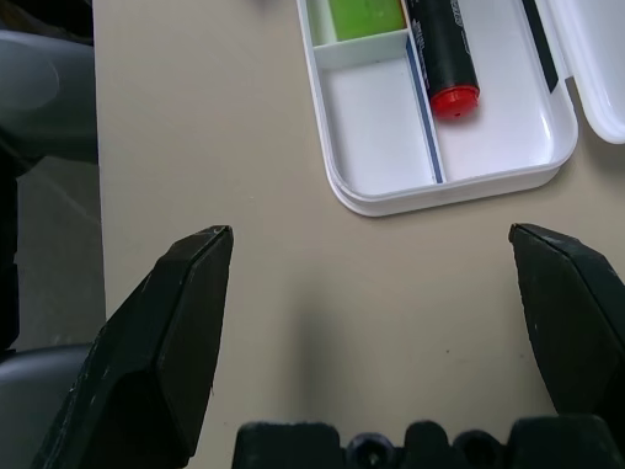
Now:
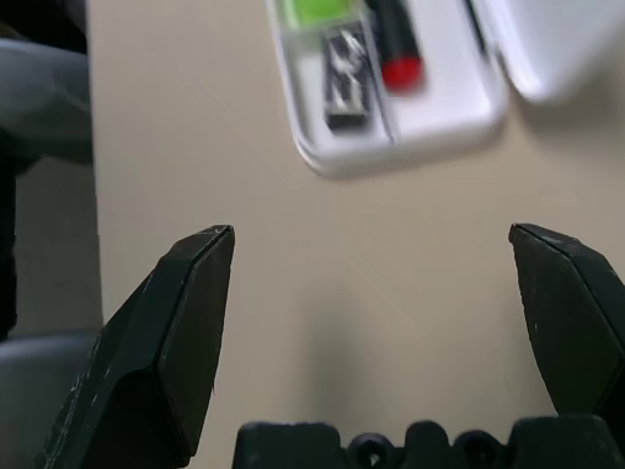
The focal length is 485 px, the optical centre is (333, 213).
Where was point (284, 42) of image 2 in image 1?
[318, 58]
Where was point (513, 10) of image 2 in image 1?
[590, 32]
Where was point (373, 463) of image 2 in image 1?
on the gripper
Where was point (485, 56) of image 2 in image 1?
[554, 88]
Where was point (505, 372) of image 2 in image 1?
hidden
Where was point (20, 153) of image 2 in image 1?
[22, 154]
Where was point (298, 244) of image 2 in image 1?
[330, 295]
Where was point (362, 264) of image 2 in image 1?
[403, 322]
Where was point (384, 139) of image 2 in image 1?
[432, 179]
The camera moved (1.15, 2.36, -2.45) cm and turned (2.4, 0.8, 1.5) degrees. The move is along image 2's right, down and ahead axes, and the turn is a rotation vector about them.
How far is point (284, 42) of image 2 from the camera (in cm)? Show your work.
Same point in image 1: (318, 58)
Lens distortion: small
Without the rotation = (318, 58) rotated by (-2.4, -0.8, -1.5) degrees = (308, 81)
Disparity in y = 81 - 42 = 39 px
Pixels from centre = 81 - 213 = -132 px
Depth = (focal length * move down - pixels from centre * move ahead) / disparity = (485 * 2.36 - (-132) * (-2.45)) / 39 = (1144.6 - 323.4) / 39 = 821.2 / 39 = 21.1 cm
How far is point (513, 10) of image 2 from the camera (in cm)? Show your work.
Same point in image 1: (590, 32)
Lens distortion: small
Without the rotation = (590, 32) rotated by (-2.4, -0.8, -1.5) degrees = (573, 50)
Disparity in x = 573 - 513 = 60 px
Pixels from centre = 573 - 333 = 240 px
Depth = (focal length * move right - pixels from centre * move ahead) / disparity = (485 * 1.15 - 240 * (-2.45)) / 60 = (557.75 - (-588)) / 60 = 1145.75 / 60 = 19.1 cm
